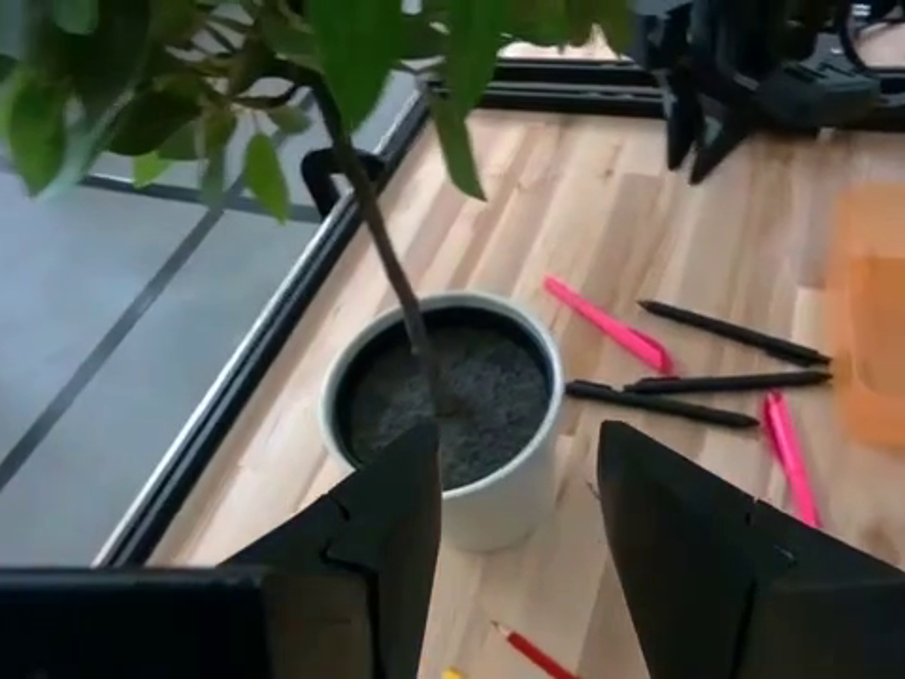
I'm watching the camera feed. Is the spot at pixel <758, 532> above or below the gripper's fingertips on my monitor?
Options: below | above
below
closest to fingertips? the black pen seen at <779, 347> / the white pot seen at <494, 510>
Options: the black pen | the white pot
the white pot
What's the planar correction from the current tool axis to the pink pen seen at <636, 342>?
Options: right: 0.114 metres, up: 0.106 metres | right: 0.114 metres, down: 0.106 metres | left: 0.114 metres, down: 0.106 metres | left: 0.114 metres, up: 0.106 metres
right: 0.114 metres, down: 0.106 metres
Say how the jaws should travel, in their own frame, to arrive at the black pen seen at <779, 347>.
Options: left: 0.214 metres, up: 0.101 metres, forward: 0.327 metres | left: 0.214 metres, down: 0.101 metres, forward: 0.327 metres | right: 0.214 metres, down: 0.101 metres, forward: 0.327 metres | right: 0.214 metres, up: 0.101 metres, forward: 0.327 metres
right: 0.214 metres, down: 0.101 metres, forward: 0.327 metres
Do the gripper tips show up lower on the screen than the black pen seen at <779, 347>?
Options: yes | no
yes
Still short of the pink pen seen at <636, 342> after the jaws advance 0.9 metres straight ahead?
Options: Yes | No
No
